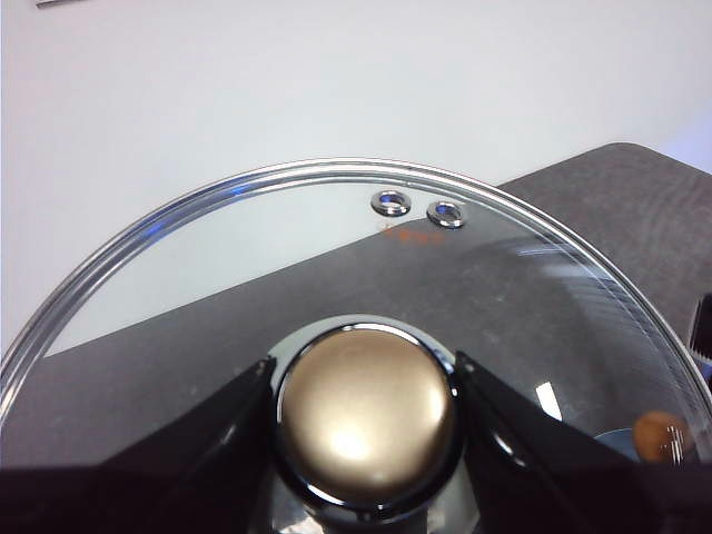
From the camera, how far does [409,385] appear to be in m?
0.100

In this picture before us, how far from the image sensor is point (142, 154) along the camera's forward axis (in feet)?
2.333

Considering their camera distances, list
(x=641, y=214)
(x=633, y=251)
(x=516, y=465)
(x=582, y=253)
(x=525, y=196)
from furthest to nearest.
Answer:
(x=525, y=196) → (x=641, y=214) → (x=633, y=251) → (x=582, y=253) → (x=516, y=465)

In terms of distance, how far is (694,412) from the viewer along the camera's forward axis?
177 millimetres

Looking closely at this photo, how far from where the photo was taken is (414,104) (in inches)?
33.48

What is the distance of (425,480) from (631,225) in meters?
0.937

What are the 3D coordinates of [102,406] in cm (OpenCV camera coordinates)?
(-36.8, 19.6, 71.5)

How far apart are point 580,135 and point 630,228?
25.2 centimetres

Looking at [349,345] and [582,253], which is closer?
[349,345]

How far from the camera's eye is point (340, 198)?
2.978 ft

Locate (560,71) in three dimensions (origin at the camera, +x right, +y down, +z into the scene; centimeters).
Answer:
(36.1, -36.2, 93.6)

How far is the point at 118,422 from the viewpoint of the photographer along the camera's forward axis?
69.0 centimetres

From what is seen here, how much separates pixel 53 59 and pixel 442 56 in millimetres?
552

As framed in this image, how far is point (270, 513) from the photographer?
0.347 ft

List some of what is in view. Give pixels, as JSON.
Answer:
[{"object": "glass lid", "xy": [279, 256]}]

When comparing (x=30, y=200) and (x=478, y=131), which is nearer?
(x=30, y=200)

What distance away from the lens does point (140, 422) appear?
686 millimetres

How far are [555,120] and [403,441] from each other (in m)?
1.026
